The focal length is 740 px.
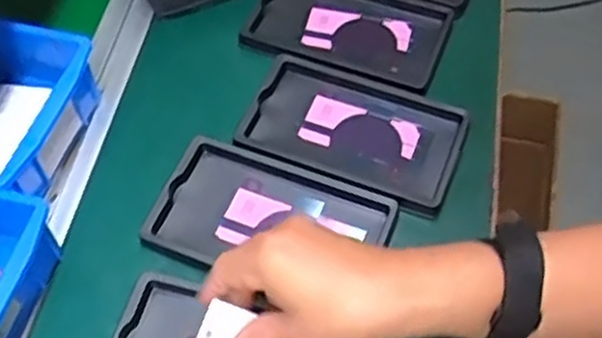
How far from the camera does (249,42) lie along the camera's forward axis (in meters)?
0.60

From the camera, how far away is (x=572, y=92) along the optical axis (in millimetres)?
1300

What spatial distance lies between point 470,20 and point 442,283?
516mm

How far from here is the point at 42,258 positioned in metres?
0.50

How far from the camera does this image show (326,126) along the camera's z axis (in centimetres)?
57.3

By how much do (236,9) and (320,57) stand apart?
0.338 feet

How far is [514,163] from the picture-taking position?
3.876 ft

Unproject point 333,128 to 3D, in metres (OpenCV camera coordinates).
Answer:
(0.026, -0.031, 0.571)

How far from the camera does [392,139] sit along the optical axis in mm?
566

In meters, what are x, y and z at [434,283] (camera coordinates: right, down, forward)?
(0.071, 0.061, 0.393)

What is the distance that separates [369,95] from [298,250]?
0.695 ft

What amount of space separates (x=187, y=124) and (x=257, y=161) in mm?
140

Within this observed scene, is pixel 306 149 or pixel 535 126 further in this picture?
pixel 535 126

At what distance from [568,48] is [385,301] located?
904 mm

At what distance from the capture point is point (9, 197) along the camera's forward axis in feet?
1.54

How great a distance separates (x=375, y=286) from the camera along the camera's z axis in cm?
39.5

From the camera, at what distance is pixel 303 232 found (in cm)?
41.6

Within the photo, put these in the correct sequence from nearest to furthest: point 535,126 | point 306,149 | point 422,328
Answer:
point 422,328, point 306,149, point 535,126

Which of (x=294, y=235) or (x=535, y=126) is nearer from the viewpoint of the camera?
(x=294, y=235)

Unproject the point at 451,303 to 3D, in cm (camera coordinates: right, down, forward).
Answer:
(8.1, 7.2, 39.4)

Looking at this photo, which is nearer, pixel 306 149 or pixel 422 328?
pixel 422 328

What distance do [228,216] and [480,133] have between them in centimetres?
44.9

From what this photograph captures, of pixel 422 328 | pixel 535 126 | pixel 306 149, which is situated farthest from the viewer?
pixel 535 126
